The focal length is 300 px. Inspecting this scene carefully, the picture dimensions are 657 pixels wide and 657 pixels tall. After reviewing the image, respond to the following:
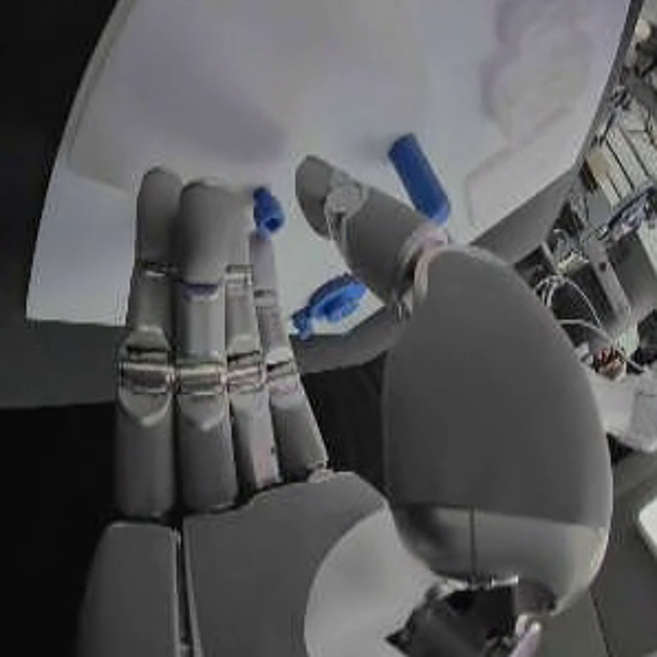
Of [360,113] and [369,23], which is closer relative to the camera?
[369,23]

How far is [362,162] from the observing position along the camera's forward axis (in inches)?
5.85

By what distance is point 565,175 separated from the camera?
0.966 feet

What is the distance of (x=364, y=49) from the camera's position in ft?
0.307

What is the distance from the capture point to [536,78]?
0.128 metres

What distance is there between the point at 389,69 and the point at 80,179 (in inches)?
5.11

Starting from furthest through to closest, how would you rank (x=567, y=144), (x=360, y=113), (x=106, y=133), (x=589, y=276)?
(x=589, y=276), (x=567, y=144), (x=360, y=113), (x=106, y=133)

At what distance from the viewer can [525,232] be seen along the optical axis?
0.448m

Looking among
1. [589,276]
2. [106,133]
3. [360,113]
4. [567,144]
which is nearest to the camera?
[106,133]

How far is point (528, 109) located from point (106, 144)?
0.236m

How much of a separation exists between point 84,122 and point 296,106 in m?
0.080

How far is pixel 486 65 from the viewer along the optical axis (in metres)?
0.115

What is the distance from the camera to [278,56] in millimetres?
85

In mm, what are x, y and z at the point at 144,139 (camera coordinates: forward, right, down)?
(87, -68, -54)

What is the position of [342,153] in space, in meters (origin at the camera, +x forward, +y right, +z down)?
(0.137, 0.007, -0.070)

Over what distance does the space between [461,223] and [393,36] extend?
215 millimetres

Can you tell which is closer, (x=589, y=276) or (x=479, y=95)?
(x=479, y=95)

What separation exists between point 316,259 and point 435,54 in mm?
140

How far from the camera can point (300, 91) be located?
10.0 cm

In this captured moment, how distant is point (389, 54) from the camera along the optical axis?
98mm

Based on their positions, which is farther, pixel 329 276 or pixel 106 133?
pixel 329 276

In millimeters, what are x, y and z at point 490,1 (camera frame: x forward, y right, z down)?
(85, 70, -112)

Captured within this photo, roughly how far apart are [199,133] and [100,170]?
4.0 cm
